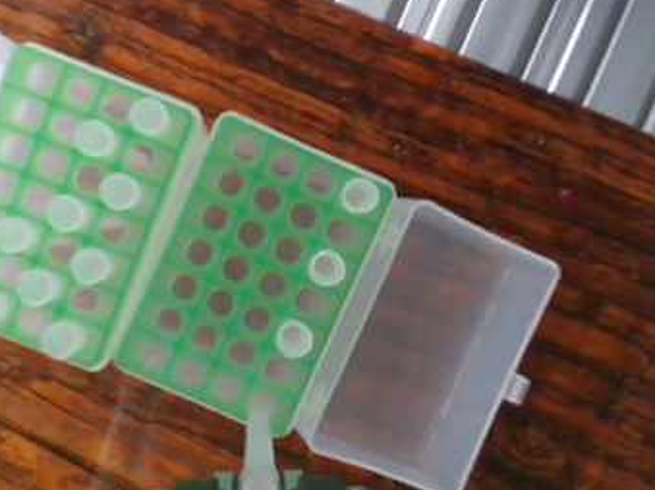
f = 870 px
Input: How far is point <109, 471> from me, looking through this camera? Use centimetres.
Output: about 50.5 centimetres
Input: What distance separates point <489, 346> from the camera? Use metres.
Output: about 0.472 metres
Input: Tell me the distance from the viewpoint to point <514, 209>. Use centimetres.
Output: about 51.8 centimetres
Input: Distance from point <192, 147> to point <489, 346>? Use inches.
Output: about 7.9 inches
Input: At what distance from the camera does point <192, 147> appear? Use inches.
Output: about 14.6 inches
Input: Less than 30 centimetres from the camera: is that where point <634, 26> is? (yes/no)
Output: no
